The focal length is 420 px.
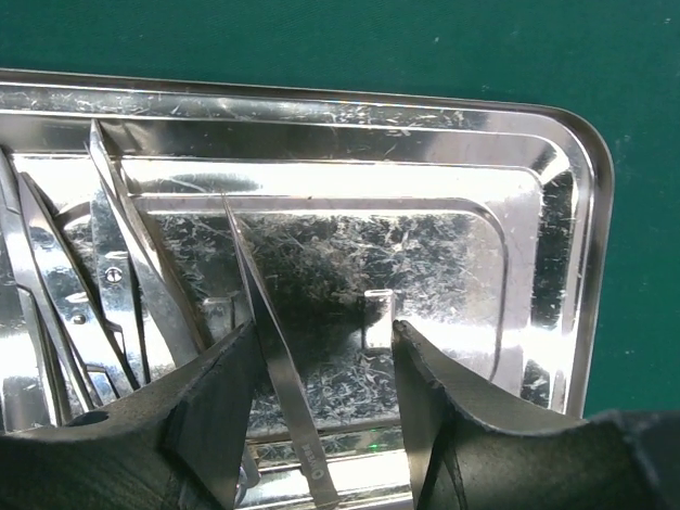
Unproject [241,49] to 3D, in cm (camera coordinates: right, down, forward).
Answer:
(-3.2, -6.7, 13.9)

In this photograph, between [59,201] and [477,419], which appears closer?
[477,419]

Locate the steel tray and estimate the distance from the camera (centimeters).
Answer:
[560,178], 16.9 centimeters

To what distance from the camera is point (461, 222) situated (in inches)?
6.46

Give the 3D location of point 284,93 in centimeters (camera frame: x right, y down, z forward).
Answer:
(-1.9, -5.4, 14.3)

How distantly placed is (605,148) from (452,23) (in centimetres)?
8.3

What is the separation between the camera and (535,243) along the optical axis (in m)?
0.172

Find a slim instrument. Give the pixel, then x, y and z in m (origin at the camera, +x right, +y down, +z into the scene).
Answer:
[268, 331], at (-0.026, 0.027, 0.152)

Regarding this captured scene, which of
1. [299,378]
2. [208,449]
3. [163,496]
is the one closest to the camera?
[163,496]

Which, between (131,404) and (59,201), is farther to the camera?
(59,201)

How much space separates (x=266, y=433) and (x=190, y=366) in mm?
71

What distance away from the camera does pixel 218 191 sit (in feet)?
0.469

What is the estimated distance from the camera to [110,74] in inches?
5.19

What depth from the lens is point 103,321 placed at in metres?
0.140

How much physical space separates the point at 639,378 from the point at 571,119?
0.129 m

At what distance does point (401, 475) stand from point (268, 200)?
0.128m

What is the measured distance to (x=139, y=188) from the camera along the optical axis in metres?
0.137

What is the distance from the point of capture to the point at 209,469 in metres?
0.088

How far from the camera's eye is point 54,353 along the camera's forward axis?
139mm
